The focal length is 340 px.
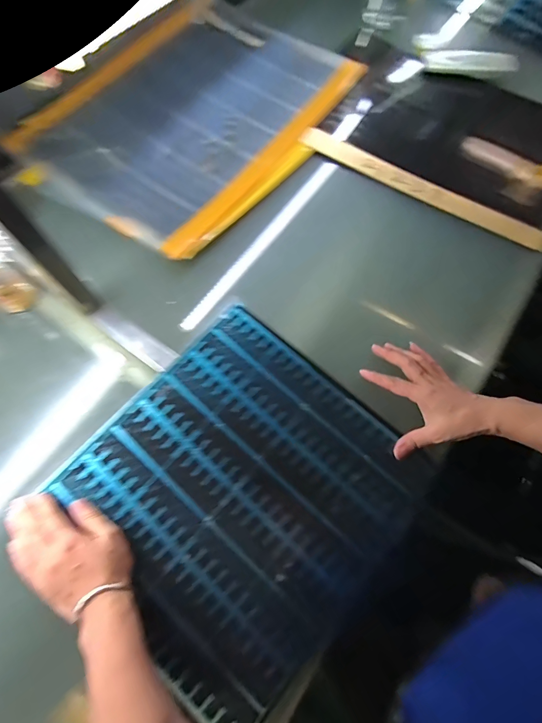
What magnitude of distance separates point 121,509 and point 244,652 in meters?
0.20

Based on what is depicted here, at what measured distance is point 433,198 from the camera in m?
0.58

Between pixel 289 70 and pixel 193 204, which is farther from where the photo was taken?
pixel 289 70

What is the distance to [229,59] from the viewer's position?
2.241 feet

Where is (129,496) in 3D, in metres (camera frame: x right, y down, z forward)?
(-0.170, 0.162, 0.403)

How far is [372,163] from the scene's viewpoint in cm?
60.2

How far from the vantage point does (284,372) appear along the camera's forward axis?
45.9 centimetres

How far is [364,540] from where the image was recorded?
40.8cm

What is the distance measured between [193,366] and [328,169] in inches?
16.91

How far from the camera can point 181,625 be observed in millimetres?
362

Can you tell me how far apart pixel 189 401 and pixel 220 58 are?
695mm

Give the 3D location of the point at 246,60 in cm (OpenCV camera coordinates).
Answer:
(-4.9, -59.9, 68.6)

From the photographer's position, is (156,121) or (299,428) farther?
(156,121)

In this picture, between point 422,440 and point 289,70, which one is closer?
point 422,440

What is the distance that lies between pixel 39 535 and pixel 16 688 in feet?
0.72

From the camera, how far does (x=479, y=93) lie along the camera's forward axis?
2.421 feet

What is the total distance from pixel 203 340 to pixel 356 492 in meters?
0.28

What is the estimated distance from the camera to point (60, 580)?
1.114ft

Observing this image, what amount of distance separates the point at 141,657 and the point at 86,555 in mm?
109

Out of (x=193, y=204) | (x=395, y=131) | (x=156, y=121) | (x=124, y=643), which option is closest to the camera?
(x=124, y=643)

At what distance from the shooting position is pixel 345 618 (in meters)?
0.38

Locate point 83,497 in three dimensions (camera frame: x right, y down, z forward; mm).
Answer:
(-223, 162, 398)

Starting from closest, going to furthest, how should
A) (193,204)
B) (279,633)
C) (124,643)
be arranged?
(124,643)
(279,633)
(193,204)
